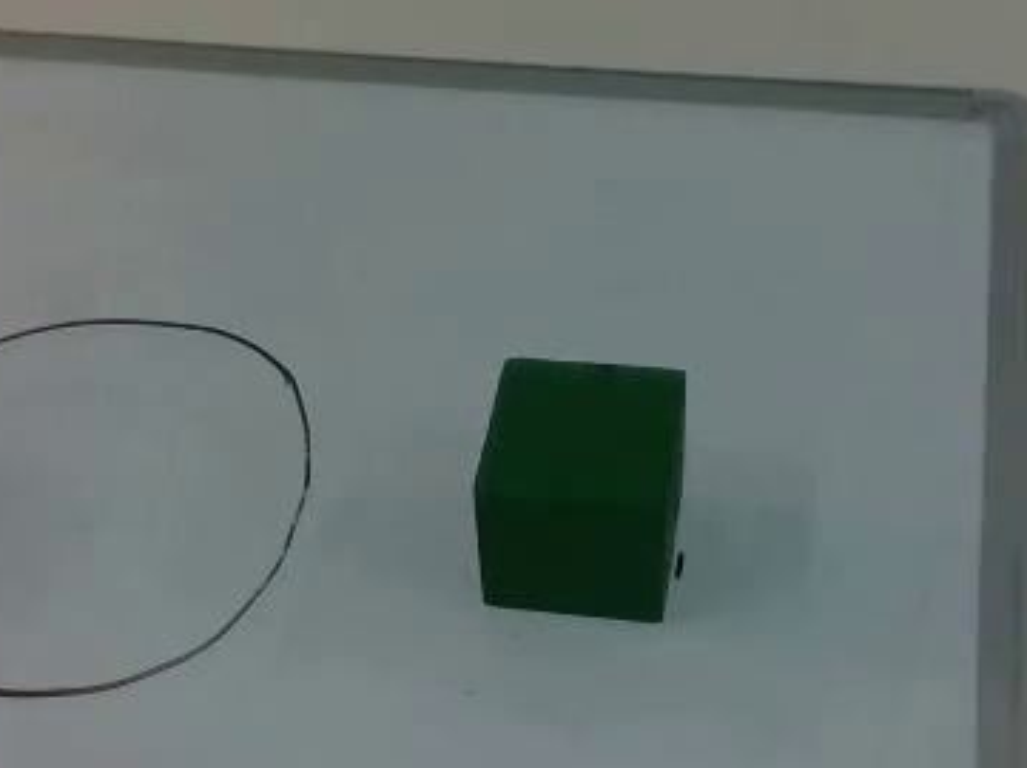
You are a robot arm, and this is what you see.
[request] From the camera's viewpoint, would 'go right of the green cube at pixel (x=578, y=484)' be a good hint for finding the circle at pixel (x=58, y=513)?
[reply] no
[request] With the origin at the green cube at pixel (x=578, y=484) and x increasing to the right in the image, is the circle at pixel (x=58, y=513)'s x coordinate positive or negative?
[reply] negative
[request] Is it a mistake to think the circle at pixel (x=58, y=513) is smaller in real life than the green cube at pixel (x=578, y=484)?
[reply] yes
